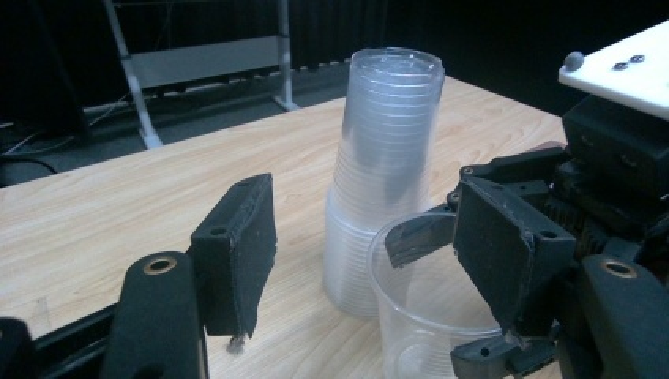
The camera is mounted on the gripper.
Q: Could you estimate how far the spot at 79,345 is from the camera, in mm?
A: 62 millimeters
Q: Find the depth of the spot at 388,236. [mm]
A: 178 millimeters
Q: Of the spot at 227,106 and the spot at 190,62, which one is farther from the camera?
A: the spot at 227,106
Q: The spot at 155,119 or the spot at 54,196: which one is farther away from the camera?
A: the spot at 155,119
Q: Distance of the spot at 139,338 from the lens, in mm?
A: 52 millimeters
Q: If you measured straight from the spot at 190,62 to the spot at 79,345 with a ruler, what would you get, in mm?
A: 1740 millimeters
